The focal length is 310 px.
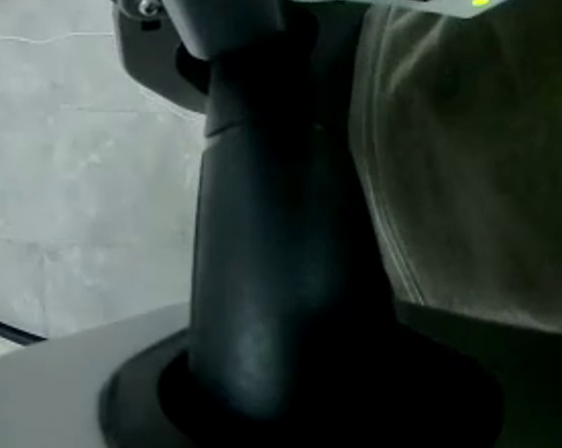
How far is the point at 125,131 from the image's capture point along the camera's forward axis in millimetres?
848

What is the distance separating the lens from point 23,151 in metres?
0.748

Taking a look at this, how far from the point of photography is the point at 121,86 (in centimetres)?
84.7

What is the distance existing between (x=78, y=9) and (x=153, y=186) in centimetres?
72.2

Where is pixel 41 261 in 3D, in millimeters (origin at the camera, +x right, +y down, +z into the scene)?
(-660, 138, 758)

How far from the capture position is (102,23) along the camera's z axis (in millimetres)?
827

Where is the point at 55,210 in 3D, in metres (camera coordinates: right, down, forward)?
(-0.638, -0.007, 0.777)

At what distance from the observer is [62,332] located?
0.765m

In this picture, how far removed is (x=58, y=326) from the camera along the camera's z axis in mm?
763

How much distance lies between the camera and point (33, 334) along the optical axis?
0.733 meters

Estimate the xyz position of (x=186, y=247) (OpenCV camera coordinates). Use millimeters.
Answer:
(-272, 73, 890)

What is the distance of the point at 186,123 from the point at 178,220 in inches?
12.11

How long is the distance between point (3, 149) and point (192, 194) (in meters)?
0.607

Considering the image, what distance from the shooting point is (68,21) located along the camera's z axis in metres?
0.786

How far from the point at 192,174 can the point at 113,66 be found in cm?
45.5

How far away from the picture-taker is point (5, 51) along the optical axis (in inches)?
28.20

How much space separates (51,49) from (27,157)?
0.380 metres
